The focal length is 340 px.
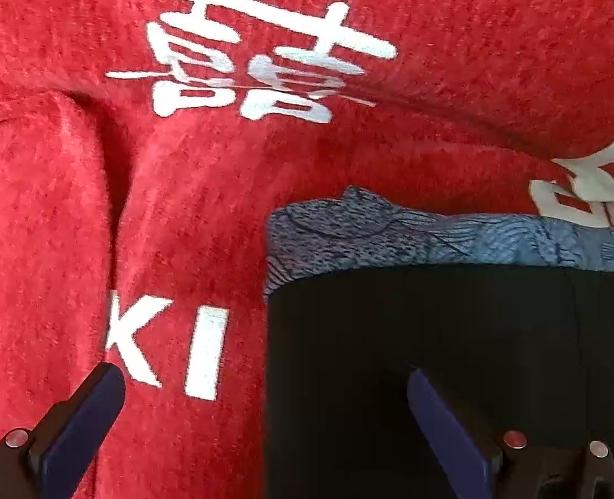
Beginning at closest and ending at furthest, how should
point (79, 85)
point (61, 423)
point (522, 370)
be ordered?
1. point (61, 423)
2. point (522, 370)
3. point (79, 85)

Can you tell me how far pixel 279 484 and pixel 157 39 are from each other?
9.83 inches

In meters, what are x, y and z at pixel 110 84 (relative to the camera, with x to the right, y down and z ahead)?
(-0.141, -0.126, 0.203)

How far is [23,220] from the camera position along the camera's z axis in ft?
0.572

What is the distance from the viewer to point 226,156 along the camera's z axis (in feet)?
0.725

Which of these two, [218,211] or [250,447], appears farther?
[218,211]

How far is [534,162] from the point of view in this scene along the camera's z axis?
23.8 cm

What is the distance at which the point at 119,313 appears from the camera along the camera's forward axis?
185 mm

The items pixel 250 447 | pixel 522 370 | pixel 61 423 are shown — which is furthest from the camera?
pixel 250 447

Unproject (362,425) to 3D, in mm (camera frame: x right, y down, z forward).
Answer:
(22, 64, 113)

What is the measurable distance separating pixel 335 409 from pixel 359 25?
0.187 meters

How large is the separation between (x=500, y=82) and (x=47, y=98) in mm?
313

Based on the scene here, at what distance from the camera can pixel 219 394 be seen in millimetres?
166

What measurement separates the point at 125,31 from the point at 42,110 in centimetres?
8.9

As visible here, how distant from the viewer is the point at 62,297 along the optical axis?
176 millimetres

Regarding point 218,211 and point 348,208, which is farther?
point 218,211

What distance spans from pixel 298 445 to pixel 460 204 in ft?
0.590

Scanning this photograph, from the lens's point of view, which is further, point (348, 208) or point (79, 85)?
point (79, 85)

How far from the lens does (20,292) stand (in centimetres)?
16.2

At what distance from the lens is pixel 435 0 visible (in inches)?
5.51

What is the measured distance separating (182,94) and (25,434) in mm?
254

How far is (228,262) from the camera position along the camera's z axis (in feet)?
0.634

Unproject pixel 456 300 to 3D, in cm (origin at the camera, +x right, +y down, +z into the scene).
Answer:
(6.4, 2.1, 13.5)
